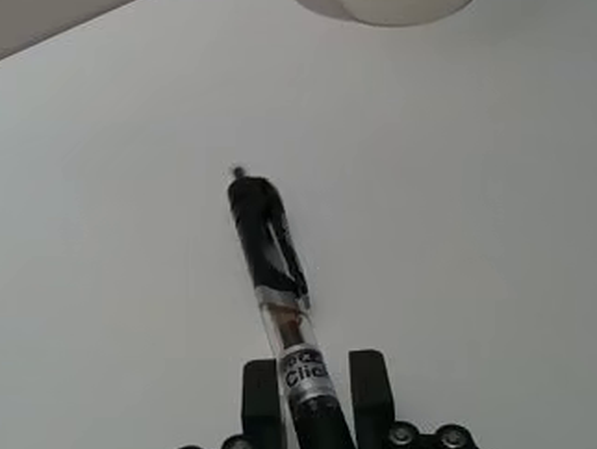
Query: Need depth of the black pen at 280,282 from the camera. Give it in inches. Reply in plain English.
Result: The black pen at 280,282 is at a depth of 7.7 in.
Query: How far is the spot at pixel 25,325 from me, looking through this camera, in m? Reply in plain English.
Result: The camera is separated from the spot at pixel 25,325 by 0.212 m.
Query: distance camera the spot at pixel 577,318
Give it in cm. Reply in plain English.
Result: Along the camera's viewing axis, the spot at pixel 577,318 is 18.7 cm out.
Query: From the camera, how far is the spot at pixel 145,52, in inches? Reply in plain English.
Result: Along the camera's viewing axis, the spot at pixel 145,52 is 11.9 in out.
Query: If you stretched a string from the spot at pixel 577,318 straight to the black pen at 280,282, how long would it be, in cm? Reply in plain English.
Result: The distance from the spot at pixel 577,318 to the black pen at 280,282 is 7.5 cm.
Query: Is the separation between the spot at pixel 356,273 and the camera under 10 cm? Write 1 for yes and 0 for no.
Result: 0
